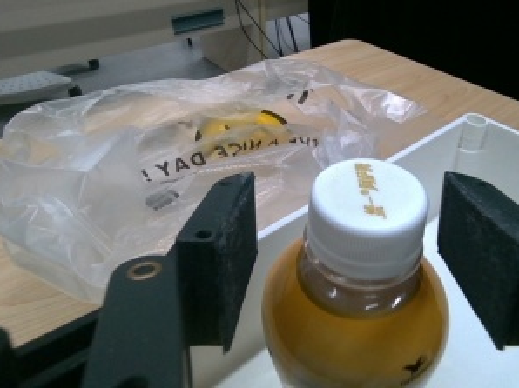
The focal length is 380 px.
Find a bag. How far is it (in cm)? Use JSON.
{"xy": [112, 157], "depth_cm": 27.2}
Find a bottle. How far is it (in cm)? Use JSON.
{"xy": [356, 314], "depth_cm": 8.1}
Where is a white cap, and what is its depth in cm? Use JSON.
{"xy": [368, 206], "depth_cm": 7.5}
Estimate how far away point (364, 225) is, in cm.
7.2
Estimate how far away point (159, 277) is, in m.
0.06
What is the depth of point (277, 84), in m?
0.35
